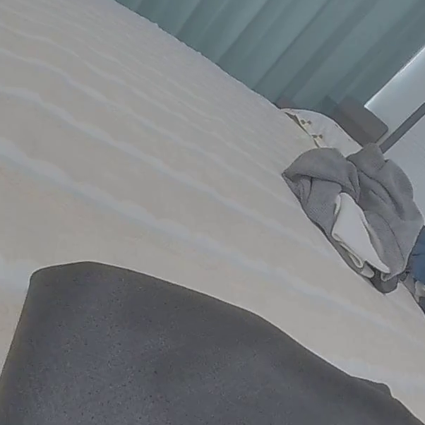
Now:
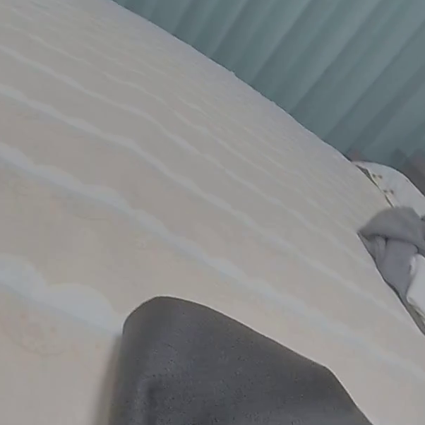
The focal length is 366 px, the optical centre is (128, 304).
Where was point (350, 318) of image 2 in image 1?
[270, 255]
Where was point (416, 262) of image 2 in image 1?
[341, 200]
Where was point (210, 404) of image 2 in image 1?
[105, 342]
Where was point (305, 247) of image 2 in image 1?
[222, 189]
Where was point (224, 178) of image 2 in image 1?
[135, 124]
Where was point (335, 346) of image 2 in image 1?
[253, 282]
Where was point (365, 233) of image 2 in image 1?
[289, 174]
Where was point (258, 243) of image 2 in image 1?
[170, 186]
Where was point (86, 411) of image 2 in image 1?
out of view
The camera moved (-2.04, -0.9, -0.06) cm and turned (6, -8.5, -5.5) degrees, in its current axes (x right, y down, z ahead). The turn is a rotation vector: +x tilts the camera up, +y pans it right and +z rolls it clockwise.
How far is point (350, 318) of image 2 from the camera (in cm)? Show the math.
In image 1: (270, 255)
Lens distortion: too large to triangulate
Depth ~ 27.4 cm
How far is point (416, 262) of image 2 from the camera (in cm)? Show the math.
In image 1: (341, 200)
Lens distortion: too large to triangulate
Depth ~ 41.6 cm
